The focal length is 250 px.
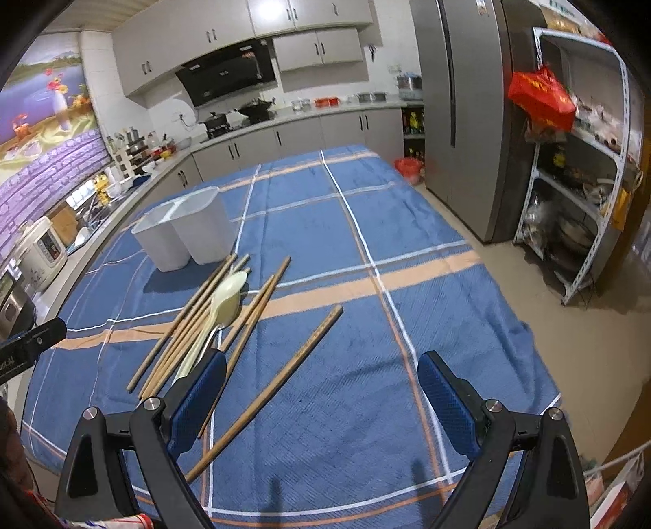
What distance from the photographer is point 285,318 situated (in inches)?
10.11

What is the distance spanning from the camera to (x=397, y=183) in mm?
437

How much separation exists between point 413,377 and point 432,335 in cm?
4.6

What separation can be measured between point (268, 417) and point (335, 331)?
0.102 metres

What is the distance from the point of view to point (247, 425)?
0.180 m

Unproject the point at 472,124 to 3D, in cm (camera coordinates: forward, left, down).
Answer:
(105.9, -89.9, -93.0)

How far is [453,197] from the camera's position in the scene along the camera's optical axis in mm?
1601

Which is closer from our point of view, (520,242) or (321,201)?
(321,201)

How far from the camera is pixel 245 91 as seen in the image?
193.6 cm

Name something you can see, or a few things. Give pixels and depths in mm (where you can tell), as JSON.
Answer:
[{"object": "pale green spoon", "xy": [226, 302], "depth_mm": 268}, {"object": "white two-compartment holder", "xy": [185, 232], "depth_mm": 309}, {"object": "metal shelf rack", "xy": [586, 170]}, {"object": "grey fridge", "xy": [459, 109], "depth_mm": 1110}]

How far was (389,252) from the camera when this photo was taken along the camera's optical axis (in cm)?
30.2

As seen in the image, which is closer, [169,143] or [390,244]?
[390,244]

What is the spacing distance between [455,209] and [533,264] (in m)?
0.716

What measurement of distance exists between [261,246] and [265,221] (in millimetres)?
74

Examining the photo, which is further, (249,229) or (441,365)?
(249,229)

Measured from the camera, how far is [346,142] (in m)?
2.023

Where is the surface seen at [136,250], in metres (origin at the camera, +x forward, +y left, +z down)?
(0.459, 0.427, -0.073)

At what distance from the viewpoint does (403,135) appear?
6.677ft
